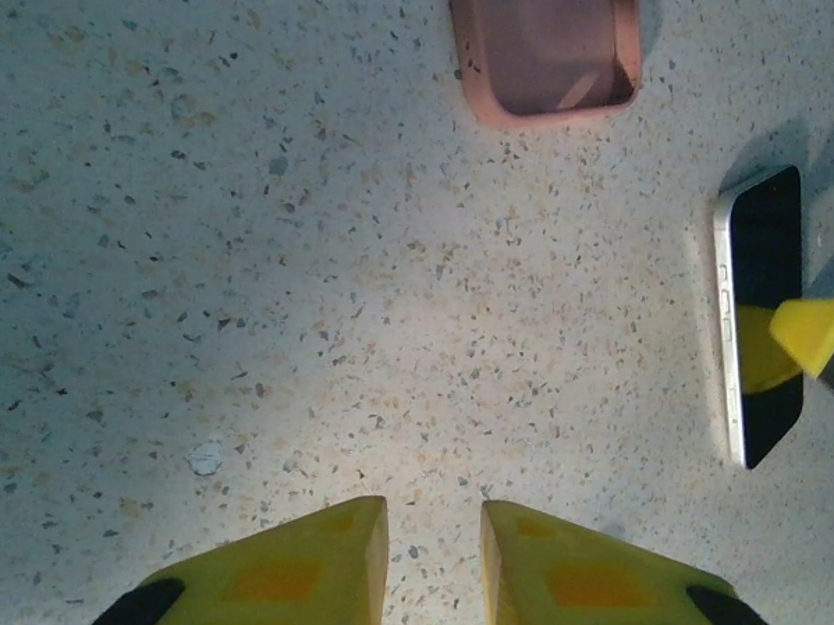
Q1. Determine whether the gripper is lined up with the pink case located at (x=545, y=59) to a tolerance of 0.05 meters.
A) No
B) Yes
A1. A

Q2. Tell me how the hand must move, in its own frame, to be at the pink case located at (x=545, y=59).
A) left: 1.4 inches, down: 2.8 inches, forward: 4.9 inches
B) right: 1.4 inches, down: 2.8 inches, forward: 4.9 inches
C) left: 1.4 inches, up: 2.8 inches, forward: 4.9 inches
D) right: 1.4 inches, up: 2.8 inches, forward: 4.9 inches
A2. D

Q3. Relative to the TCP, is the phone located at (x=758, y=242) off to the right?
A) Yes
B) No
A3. A

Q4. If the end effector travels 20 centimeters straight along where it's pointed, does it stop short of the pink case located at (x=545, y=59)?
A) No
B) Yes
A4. A

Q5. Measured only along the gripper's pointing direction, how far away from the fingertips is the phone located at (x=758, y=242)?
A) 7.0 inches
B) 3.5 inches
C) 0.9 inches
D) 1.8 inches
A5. A

